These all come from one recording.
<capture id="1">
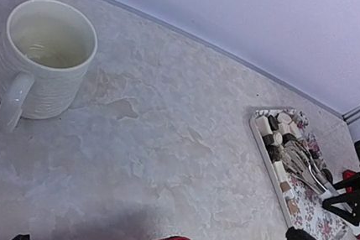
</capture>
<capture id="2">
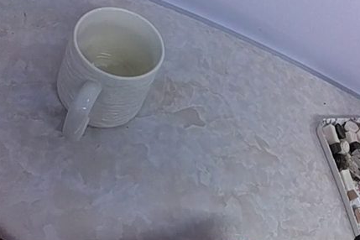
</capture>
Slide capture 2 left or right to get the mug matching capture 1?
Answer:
left
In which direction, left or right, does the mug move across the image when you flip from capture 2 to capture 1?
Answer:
left
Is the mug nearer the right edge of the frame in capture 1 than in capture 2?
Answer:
no
